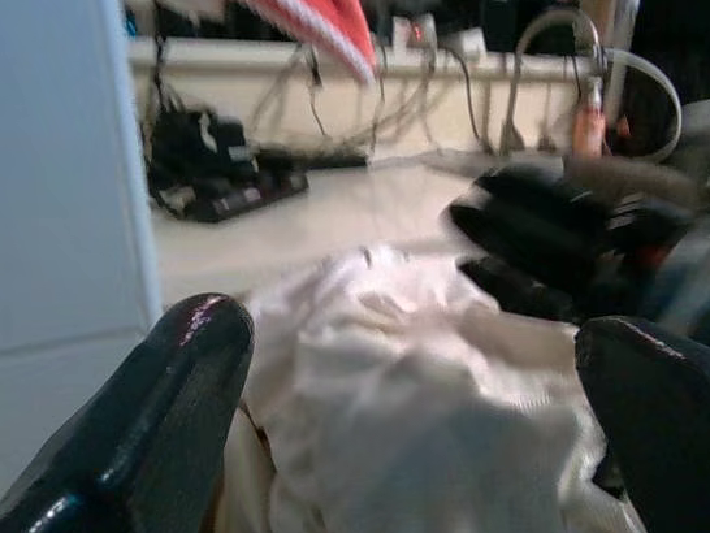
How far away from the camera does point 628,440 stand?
0.282 ft

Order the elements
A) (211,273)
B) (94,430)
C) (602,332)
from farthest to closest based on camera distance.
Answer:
(211,273)
(602,332)
(94,430)

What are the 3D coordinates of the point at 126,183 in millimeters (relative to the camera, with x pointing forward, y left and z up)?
(259, 111, 40)

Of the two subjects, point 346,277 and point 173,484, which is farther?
point 346,277

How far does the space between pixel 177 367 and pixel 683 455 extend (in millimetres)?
71

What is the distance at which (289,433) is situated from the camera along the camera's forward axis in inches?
11.70

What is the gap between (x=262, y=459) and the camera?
1.096 feet

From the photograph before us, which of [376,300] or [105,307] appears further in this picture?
[376,300]

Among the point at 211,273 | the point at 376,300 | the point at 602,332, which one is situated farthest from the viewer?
the point at 211,273

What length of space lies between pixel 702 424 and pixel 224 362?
0.231ft

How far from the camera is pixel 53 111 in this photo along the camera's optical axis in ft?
0.769

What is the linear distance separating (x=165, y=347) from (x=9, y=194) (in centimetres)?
20.7

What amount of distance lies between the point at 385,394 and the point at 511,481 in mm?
77

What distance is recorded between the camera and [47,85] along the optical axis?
0.230 m

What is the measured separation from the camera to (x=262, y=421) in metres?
0.330

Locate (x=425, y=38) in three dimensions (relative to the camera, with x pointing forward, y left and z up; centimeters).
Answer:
(107.9, -14.5, 46.4)

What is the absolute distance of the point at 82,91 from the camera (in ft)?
0.781

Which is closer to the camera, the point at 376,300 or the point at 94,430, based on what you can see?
the point at 94,430

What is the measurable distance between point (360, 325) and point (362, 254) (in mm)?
94

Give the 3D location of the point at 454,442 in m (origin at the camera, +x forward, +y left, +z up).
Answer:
(0.258, -0.050, -0.088)

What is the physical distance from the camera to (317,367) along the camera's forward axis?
1.002 ft

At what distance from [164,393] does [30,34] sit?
0.729ft

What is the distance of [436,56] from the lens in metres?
1.104
